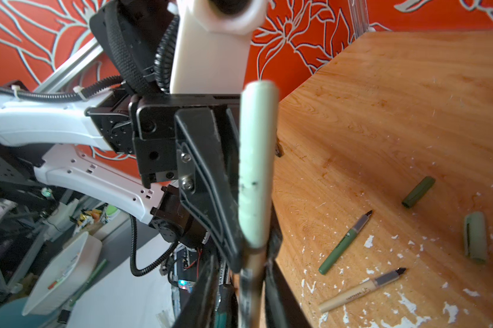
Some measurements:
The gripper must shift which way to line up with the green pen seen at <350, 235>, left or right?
In the photo, the green pen seen at <350, 235> is found to the right of the gripper.

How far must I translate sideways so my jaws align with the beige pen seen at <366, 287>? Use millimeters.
In the left-right direction, the beige pen seen at <366, 287> is displaced from the claw by 168 mm right.

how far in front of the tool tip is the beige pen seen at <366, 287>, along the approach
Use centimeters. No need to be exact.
Along where the gripper points, the separation between its tips and the beige pen seen at <366, 287> is 10 cm.

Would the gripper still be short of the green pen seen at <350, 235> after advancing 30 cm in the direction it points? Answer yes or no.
no

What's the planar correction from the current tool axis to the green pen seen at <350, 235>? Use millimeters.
In the end effector's frame, pointing the fingers straight at the green pen seen at <350, 235> calls for a shift of 174 mm right and 156 mm down.

